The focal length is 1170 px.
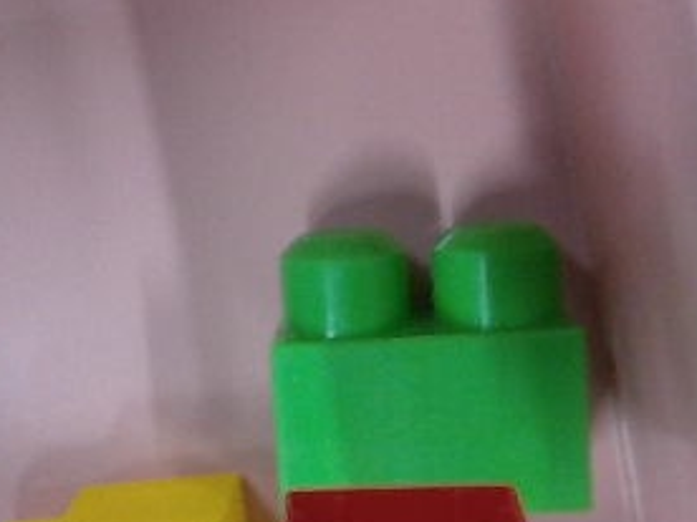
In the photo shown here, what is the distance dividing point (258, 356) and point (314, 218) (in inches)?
1.36

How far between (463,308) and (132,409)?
8.5 centimetres

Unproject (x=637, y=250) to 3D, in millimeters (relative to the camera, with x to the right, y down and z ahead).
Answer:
(55, -2, 223)

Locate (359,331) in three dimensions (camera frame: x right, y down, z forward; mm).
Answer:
(2, 14, 238)

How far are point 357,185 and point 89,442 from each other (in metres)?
0.087

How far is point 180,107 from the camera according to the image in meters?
0.263

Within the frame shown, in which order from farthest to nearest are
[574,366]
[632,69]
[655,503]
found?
[655,503] → [574,366] → [632,69]

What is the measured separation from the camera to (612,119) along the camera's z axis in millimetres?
224

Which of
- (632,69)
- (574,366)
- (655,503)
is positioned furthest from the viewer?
(655,503)

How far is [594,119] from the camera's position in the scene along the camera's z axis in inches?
9.44

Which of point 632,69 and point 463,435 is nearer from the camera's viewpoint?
point 632,69

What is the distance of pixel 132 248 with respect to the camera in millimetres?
268

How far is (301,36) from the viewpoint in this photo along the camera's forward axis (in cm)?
25.9

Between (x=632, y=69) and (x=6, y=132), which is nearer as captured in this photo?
(x=632, y=69)

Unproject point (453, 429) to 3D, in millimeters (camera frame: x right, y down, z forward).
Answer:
(21, 34, 235)

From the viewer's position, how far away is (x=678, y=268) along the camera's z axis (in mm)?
195

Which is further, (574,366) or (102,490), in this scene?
(102,490)

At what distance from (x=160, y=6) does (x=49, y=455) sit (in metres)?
0.107

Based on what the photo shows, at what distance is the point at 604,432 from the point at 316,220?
0.266 ft

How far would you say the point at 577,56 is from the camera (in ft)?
0.800

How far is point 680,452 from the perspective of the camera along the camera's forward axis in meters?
0.219

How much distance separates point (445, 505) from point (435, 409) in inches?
3.07

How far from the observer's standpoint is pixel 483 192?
0.262m
